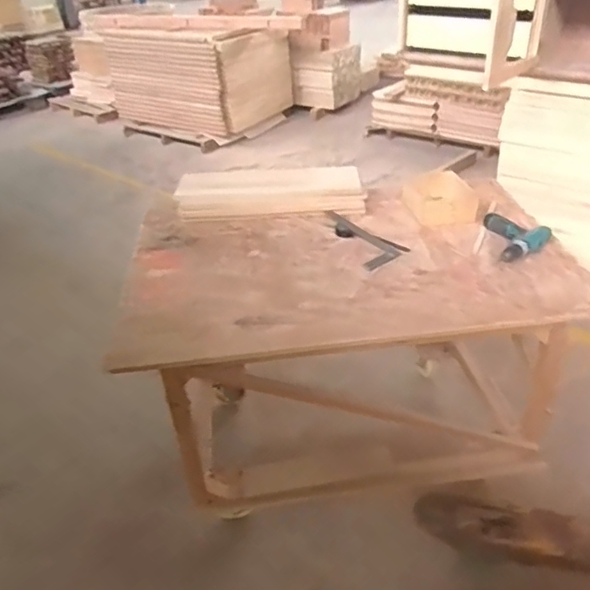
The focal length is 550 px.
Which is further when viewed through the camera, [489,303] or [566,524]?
[566,524]

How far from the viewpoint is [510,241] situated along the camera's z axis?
1.524 m

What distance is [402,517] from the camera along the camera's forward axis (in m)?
1.631

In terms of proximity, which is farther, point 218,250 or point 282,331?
point 218,250

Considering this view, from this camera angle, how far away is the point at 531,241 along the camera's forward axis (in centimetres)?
150.7

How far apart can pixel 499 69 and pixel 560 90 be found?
338mm

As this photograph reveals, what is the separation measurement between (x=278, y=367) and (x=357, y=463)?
393 mm

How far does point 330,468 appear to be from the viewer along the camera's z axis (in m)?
1.723

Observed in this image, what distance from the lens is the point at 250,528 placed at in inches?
69.68

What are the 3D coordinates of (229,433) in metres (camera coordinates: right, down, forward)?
(-0.250, 0.525, 2.092)

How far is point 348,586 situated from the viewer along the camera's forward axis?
156.4cm

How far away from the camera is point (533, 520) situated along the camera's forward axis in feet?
5.119

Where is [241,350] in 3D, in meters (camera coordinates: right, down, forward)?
(-0.125, 0.129, 1.288)

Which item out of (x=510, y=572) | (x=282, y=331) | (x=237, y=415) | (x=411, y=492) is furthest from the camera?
(x=237, y=415)

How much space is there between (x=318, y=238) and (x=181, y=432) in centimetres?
68.4

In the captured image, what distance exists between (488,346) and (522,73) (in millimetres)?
1206

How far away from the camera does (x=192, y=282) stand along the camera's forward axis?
4.996 ft

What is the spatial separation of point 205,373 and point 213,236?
54.7cm

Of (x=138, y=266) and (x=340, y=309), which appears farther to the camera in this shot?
(x=138, y=266)

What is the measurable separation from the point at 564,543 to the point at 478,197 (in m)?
1.042

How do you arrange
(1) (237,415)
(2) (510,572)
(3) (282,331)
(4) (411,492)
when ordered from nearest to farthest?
1. (3) (282,331)
2. (2) (510,572)
3. (4) (411,492)
4. (1) (237,415)

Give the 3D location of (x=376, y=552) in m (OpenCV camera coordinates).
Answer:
(0.236, 0.750, 1.594)

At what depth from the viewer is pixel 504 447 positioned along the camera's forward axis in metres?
1.671
